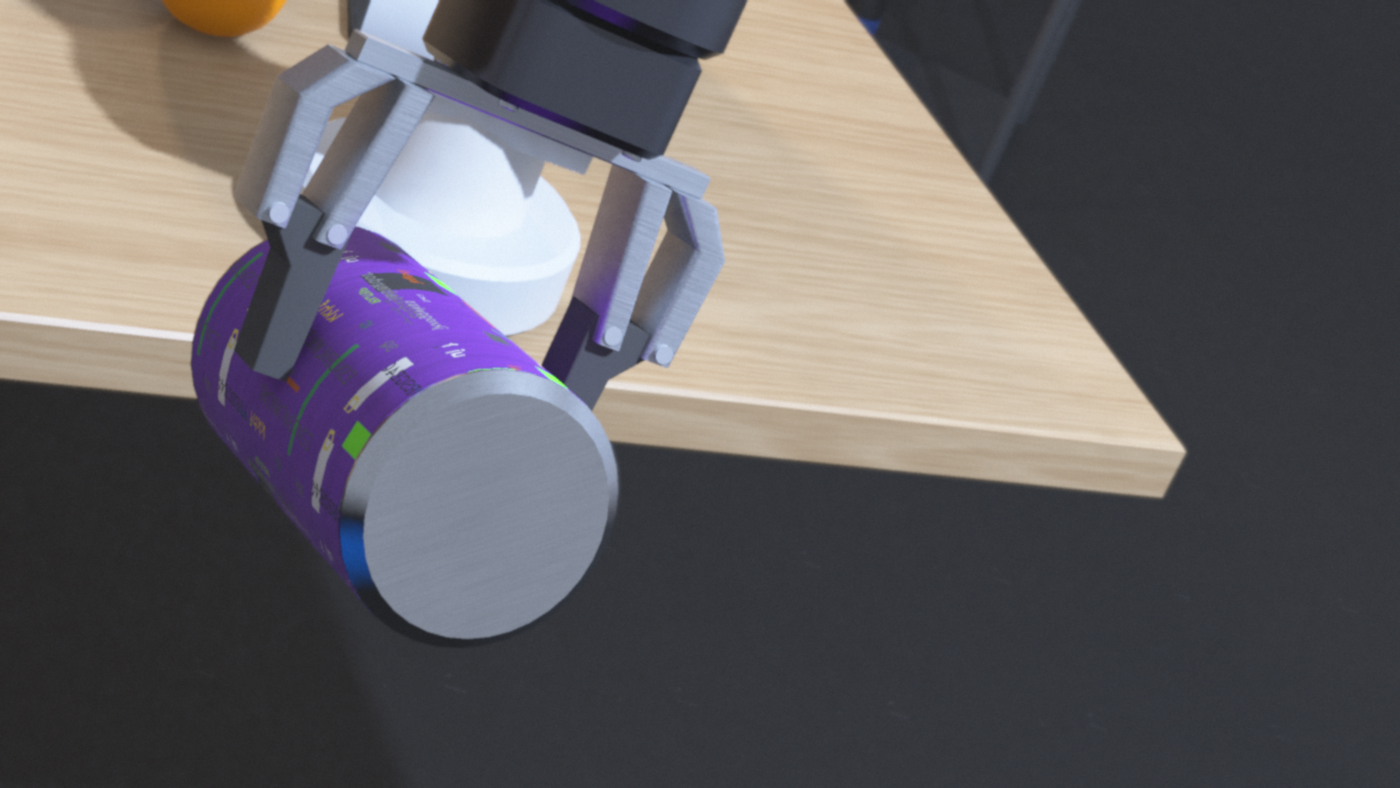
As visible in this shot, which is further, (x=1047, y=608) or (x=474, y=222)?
(x=1047, y=608)

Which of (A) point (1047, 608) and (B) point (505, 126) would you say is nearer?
(B) point (505, 126)

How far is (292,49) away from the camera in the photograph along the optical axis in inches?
56.84

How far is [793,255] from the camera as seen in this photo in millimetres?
1451

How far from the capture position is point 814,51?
1666 mm

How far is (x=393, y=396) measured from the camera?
0.682m

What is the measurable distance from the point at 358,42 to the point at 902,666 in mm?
1695

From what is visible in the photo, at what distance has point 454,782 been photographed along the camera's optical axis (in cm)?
204.8

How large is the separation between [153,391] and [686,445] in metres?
0.235

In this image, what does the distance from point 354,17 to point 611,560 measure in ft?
3.010

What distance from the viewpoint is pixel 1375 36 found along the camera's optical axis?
401.6 cm

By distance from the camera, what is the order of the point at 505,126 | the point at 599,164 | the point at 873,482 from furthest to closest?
the point at 873,482, the point at 599,164, the point at 505,126

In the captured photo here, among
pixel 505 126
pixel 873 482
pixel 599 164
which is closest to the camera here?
pixel 505 126

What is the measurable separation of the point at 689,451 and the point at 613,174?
1764 mm

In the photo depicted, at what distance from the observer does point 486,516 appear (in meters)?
0.690

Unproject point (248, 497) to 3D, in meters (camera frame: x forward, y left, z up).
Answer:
(2.237, 0.322, -0.074)

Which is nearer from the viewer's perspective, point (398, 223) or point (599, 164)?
point (398, 223)

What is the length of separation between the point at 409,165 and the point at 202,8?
0.618 ft

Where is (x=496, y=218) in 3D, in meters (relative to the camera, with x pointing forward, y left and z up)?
(1.279, 0.083, 0.072)

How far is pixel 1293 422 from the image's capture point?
116.69 inches

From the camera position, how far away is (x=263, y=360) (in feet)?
2.343

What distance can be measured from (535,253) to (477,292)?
36 mm

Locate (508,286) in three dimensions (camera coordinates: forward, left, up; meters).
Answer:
(1.267, 0.077, 0.043)
